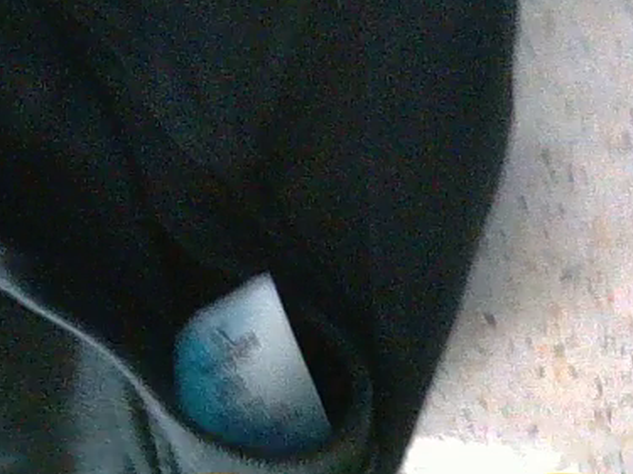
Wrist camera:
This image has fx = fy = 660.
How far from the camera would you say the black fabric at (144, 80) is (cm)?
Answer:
Looks like 15.6 centimetres.
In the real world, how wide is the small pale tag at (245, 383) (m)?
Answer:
My estimate is 0.028 metres.
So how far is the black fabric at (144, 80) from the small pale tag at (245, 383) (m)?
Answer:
The distance is about 0.077 metres.
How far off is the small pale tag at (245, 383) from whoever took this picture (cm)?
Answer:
13.7 centimetres or so.
